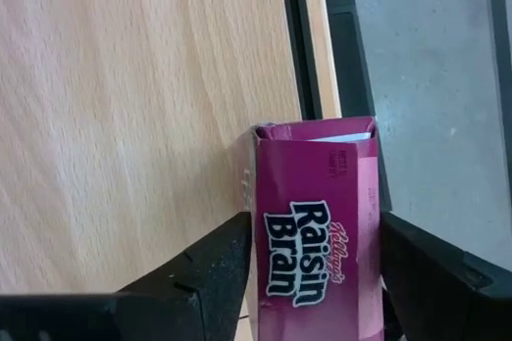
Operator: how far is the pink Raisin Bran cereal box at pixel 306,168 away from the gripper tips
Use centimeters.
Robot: about 2.8 centimetres
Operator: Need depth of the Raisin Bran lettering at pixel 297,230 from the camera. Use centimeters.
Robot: about 9.2 centimetres
